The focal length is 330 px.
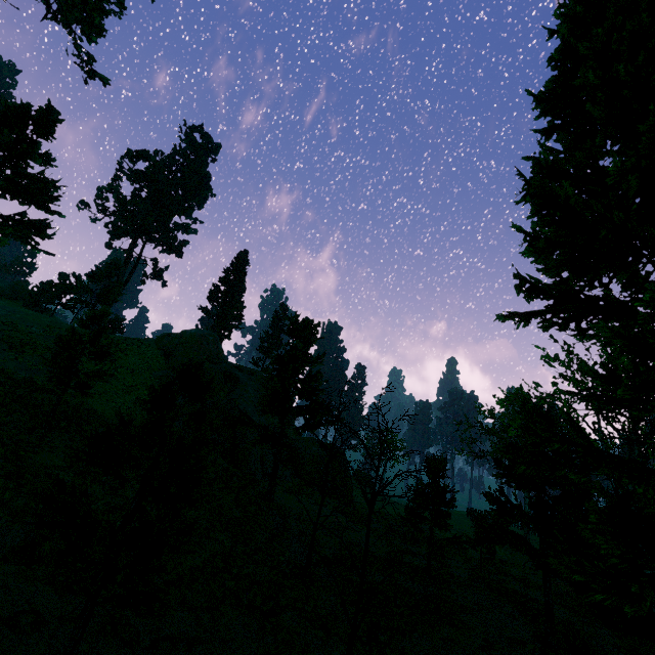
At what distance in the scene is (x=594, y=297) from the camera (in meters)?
8.63

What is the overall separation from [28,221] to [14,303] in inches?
1973

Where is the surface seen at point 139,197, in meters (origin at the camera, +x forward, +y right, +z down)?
(51.94, -29.78, -20.69)

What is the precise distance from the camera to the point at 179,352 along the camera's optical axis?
3166 centimetres

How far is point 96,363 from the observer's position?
2808 centimetres

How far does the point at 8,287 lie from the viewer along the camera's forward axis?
5822cm

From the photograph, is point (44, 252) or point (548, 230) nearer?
point (548, 230)

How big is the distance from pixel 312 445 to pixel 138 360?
18.7 metres

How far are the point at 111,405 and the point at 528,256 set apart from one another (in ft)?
94.9

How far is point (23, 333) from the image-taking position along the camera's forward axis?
90.2 feet

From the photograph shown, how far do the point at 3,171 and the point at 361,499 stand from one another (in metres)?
45.1

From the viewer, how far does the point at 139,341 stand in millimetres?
33344

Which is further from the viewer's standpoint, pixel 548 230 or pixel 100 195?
pixel 100 195

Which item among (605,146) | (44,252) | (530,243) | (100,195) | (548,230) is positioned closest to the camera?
(548,230)

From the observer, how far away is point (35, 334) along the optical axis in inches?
1108

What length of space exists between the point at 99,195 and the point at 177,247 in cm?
1196

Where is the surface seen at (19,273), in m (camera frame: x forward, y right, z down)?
(74.38, -69.84, -12.20)

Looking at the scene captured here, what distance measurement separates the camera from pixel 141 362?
30375 millimetres

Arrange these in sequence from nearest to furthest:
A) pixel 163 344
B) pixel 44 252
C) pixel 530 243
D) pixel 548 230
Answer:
pixel 548 230 < pixel 530 243 < pixel 44 252 < pixel 163 344

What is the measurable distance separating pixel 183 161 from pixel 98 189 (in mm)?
14022

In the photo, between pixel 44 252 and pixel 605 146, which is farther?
pixel 44 252

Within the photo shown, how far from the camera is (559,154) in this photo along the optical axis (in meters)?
10.7

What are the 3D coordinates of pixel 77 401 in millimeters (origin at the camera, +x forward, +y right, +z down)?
(24125, -18433, 5466)
